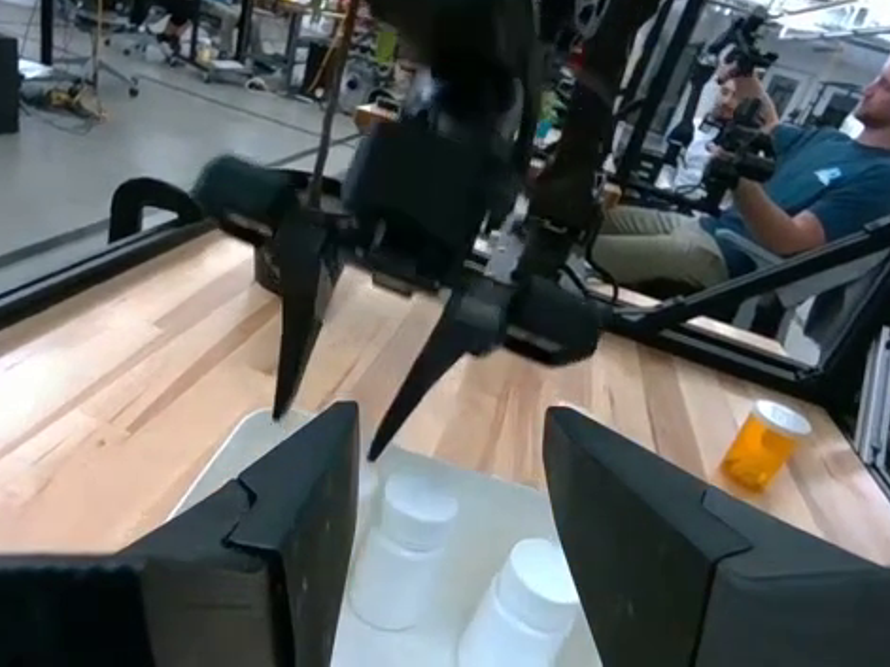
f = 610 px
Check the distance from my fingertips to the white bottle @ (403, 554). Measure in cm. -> 19.9
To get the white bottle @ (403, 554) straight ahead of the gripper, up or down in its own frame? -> down
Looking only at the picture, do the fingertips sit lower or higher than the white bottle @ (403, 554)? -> higher
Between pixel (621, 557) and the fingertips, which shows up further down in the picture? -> pixel (621, 557)
